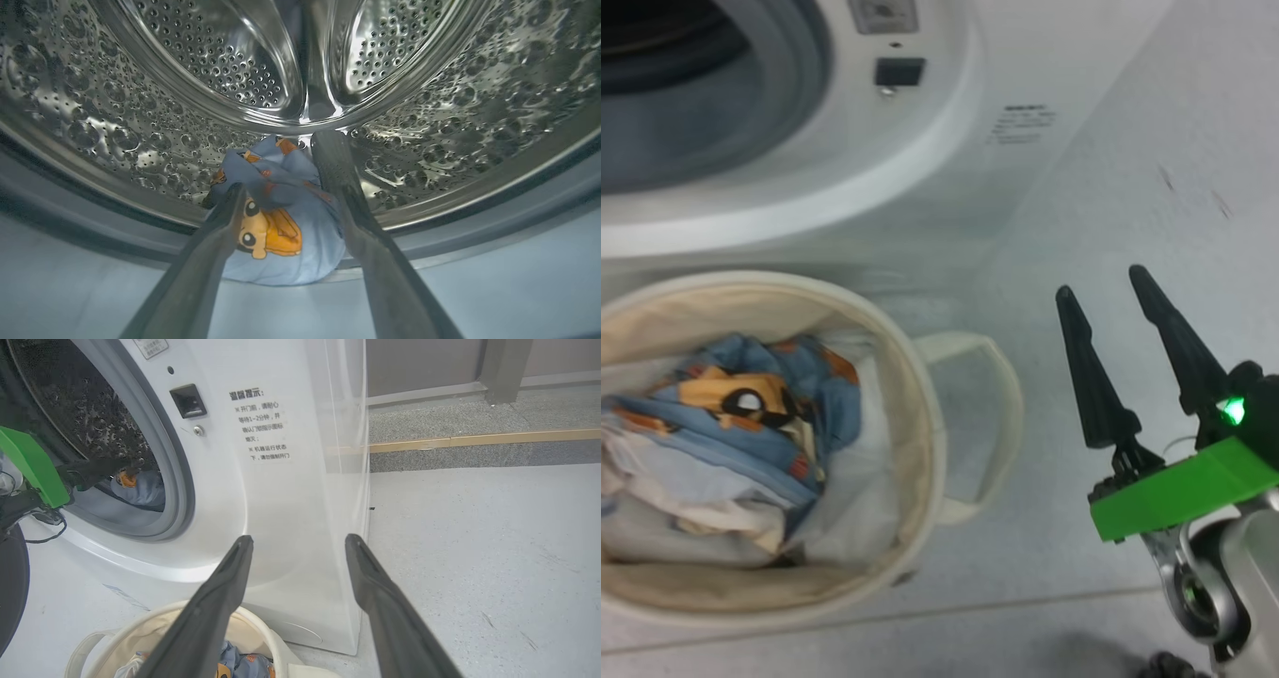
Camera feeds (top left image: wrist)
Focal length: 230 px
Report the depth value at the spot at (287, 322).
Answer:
15.7 cm.
